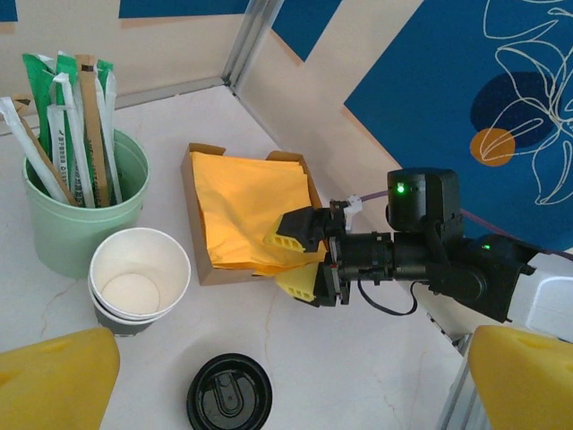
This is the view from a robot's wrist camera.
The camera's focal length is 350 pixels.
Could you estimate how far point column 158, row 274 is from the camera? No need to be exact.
About 15 inches.
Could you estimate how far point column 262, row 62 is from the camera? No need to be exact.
About 29 inches.
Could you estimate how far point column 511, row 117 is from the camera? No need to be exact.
About 20 inches.
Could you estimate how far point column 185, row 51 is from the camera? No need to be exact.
About 25 inches.
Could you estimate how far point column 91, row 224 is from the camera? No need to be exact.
About 13 inches.
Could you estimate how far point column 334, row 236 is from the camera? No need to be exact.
About 16 inches.
